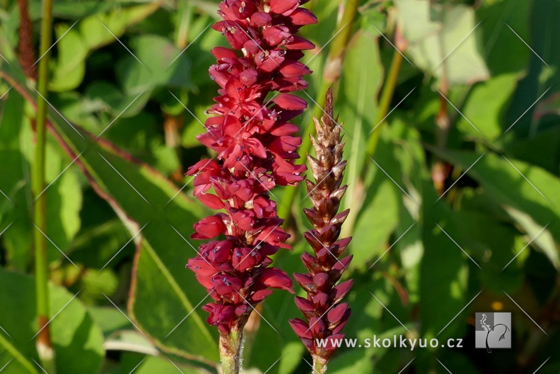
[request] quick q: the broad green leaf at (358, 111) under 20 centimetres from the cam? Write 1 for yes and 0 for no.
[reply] 0
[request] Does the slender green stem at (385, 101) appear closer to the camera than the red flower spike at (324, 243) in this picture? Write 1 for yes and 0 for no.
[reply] 0
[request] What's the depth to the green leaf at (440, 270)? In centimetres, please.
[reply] 40.4 centimetres.
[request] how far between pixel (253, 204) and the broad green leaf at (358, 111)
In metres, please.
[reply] My estimate is 0.163 metres.
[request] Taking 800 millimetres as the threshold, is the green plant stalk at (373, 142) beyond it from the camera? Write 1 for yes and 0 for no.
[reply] 0
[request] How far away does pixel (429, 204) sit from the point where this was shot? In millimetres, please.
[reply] Estimated at 401 millimetres.
